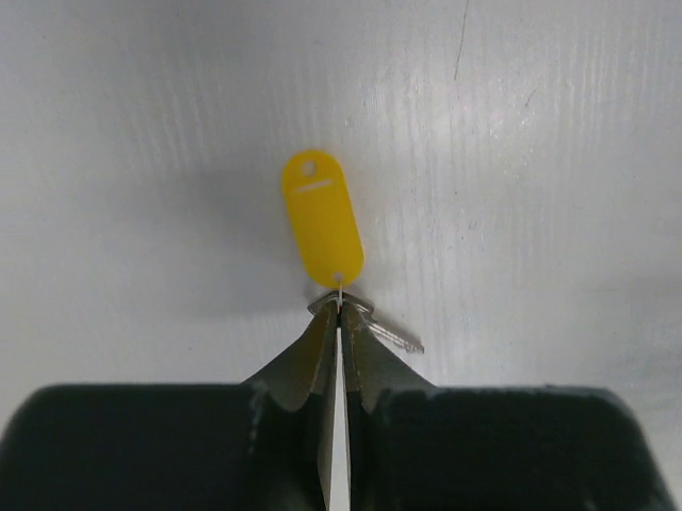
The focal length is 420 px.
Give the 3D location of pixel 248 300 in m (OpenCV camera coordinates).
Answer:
(-0.037, 0.015, 0.162)

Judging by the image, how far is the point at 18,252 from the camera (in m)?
0.150

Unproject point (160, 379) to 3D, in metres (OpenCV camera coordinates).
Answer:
(-0.077, 0.049, 0.174)

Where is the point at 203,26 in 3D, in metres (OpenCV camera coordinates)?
(-0.043, -0.072, 0.126)

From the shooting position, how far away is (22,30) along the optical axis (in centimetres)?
12.4

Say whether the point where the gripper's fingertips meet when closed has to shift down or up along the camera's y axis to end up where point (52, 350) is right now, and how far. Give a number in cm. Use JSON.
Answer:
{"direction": "down", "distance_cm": 1.9}

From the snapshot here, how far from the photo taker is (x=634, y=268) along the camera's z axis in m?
0.165

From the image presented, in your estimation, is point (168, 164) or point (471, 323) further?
point (471, 323)

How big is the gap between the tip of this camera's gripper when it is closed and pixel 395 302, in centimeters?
2.7

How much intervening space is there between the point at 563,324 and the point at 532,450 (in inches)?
6.41

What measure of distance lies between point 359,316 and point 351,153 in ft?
0.182

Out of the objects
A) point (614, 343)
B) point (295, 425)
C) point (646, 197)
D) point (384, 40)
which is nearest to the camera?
point (295, 425)

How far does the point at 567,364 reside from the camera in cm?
18.2

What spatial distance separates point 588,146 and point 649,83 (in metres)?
0.026

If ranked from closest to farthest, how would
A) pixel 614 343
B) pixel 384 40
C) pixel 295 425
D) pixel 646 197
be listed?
pixel 295 425 < pixel 384 40 < pixel 646 197 < pixel 614 343

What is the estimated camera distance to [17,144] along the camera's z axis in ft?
0.446

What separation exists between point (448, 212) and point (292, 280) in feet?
0.207

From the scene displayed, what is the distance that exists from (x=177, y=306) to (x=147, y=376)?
3.7cm

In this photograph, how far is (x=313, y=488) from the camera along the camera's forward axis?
0.218ft

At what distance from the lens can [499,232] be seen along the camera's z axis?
0.156 metres

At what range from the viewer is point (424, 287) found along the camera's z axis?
164 mm

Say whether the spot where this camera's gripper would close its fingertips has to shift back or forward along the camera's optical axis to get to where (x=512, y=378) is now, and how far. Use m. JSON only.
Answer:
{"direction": "forward", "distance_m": 0.034}

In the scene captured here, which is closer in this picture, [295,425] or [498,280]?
[295,425]

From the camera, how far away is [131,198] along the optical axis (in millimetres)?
145

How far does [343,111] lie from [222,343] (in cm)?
10.1

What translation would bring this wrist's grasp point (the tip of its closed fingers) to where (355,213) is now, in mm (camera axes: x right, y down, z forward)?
(6, -35, 1)
